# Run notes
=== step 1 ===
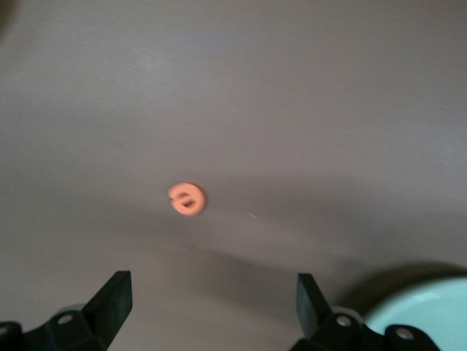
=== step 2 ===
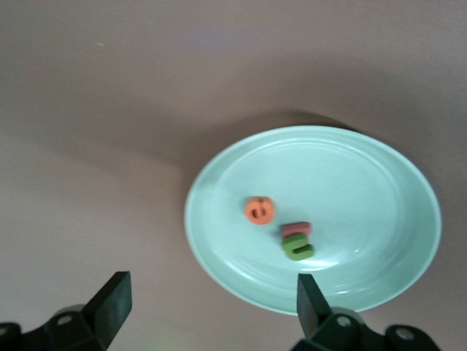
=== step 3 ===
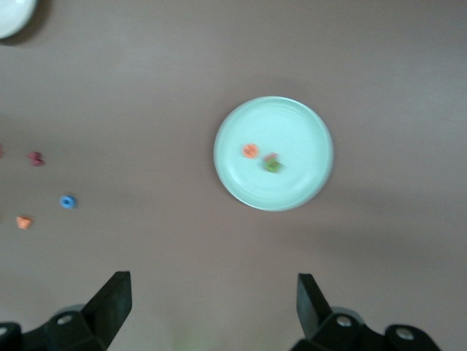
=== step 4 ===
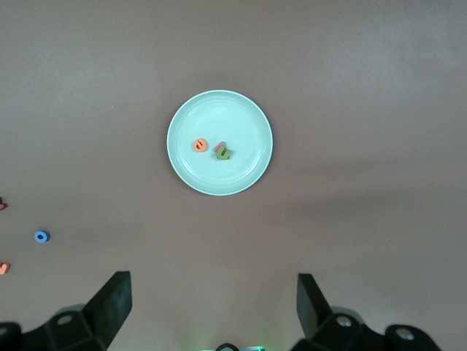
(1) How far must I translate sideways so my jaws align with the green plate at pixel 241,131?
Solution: It comes to 1.0 in right.
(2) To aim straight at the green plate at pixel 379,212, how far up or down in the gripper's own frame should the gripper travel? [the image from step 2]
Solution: About 0.9 in up.
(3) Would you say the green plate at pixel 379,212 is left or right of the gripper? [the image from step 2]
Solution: Right, judging by the image.
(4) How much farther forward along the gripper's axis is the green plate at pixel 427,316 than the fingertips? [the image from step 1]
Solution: 2.1 in from the fingertips.
